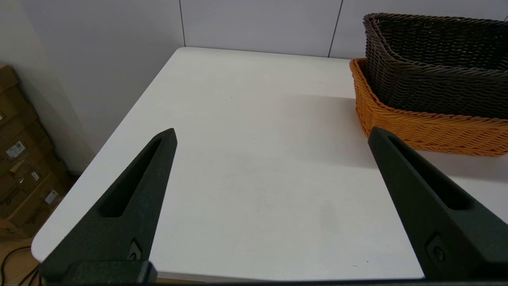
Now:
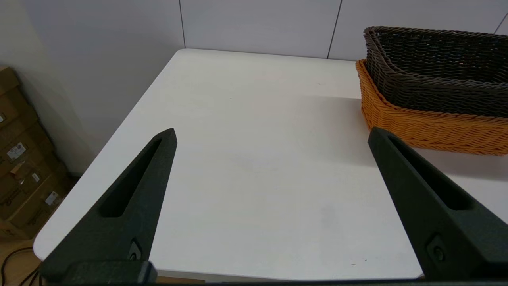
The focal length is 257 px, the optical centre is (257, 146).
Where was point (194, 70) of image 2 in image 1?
[193, 70]
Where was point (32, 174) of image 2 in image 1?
[32, 173]
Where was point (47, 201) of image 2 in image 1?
[47, 199]
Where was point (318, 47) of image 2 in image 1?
[318, 45]
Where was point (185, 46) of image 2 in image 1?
[184, 44]
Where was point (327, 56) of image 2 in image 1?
[328, 54]
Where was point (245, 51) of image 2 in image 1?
[245, 50]
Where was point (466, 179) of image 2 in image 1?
[463, 180]
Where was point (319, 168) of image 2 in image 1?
[317, 169]
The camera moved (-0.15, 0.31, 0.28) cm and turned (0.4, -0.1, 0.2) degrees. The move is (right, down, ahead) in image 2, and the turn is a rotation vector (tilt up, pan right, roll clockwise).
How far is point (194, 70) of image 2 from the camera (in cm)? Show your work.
In image 1: (193, 70)
Lens distortion: small
With the camera's turn undone = (193, 70) rotated by (-0.4, 0.1, -0.2) degrees = (193, 72)
Shift in y = 72 - 70 = 2 px, too small to triangulate
Estimated depth ≈ 59.8 cm
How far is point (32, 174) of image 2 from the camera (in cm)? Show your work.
In image 1: (32, 173)
Lens distortion: small
With the camera's turn undone = (32, 173) rotated by (-0.4, 0.1, -0.2) degrees = (33, 176)
Shift in y = 176 - 174 = 2 px, too small to triangulate
Estimated depth ≈ 93.7 cm
